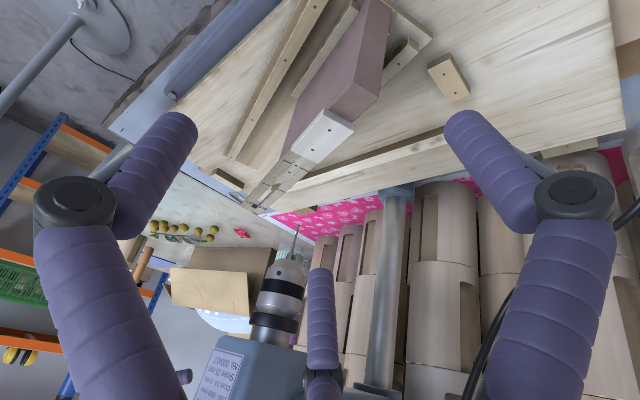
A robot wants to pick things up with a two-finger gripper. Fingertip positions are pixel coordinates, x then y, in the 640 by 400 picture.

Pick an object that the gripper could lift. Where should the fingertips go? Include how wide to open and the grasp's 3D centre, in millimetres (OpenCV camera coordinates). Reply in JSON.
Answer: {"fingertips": [[421, 89], [481, 62]], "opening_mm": 37, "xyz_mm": [81, -77, 194]}

